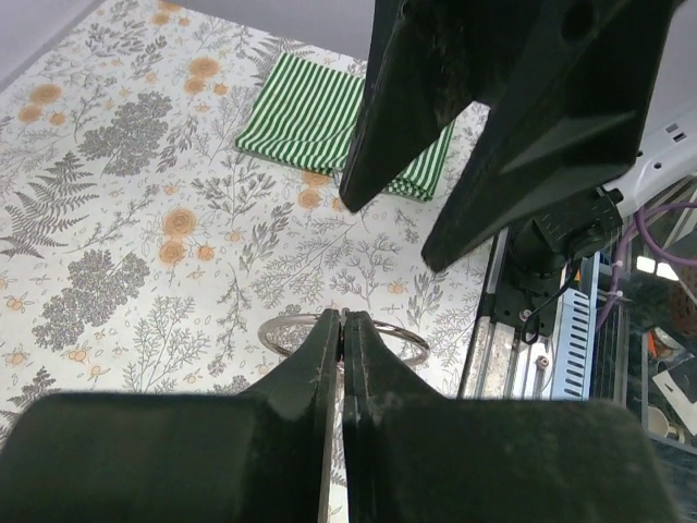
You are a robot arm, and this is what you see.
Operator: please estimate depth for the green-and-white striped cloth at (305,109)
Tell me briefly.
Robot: Close to 58.9 centimetres.
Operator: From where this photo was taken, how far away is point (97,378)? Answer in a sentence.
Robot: It's roughly 41.7 centimetres from the lens.
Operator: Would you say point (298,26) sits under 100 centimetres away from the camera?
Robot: yes
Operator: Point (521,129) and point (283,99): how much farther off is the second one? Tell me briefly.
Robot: by 47.1 centimetres
